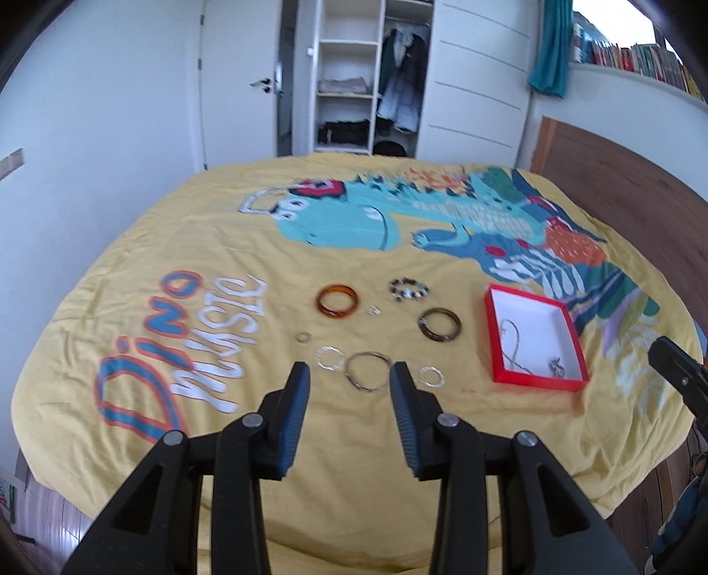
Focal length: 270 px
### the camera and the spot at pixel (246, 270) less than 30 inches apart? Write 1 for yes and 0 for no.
1

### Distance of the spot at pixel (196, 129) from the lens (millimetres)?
around 1764 millimetres

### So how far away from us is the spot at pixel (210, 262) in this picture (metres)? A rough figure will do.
around 0.54 metres

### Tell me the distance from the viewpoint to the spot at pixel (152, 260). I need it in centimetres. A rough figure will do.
around 54 centimetres

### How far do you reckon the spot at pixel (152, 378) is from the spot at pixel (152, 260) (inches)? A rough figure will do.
around 14 inches

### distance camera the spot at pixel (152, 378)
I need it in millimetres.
around 318 millimetres

